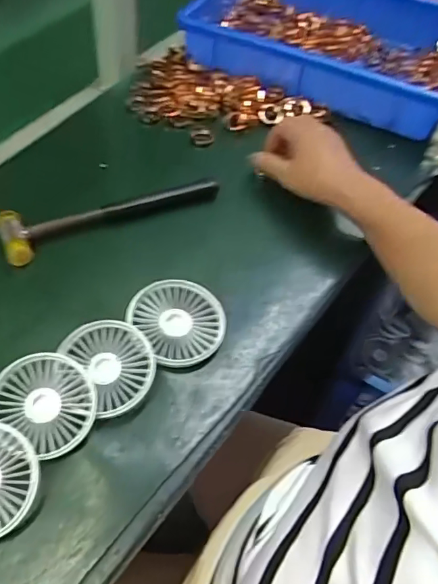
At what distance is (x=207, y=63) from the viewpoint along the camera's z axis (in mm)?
725

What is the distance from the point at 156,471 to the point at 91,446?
0.057 m

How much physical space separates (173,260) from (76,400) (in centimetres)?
20.1

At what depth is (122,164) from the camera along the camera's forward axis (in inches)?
24.54

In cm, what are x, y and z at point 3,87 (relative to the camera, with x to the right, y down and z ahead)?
(-34.2, -31.6, 78.7)

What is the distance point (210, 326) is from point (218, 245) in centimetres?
12.2

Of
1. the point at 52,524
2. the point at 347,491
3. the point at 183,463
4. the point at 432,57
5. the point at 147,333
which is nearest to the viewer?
the point at 347,491

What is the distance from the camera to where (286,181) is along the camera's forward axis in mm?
566

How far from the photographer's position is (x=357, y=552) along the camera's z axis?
25.1 cm

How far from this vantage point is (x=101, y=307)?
49.2 cm

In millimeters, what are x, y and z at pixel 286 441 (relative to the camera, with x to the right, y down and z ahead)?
(81, 183, 594)

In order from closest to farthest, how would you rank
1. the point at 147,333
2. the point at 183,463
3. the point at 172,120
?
the point at 183,463, the point at 147,333, the point at 172,120

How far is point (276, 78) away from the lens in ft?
2.345

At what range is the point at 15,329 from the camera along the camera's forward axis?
44.8 cm

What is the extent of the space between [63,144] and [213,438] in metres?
0.403

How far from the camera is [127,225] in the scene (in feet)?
1.767

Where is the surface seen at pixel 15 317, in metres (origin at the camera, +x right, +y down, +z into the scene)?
(-0.198, 0.024, 0.457)

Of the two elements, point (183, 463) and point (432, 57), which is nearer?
point (183, 463)

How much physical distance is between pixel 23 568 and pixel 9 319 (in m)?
0.229

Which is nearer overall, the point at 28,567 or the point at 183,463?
the point at 28,567

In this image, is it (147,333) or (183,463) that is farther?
(147,333)

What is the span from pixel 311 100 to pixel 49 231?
1.299 ft

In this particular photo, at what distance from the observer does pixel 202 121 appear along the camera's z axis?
667 mm
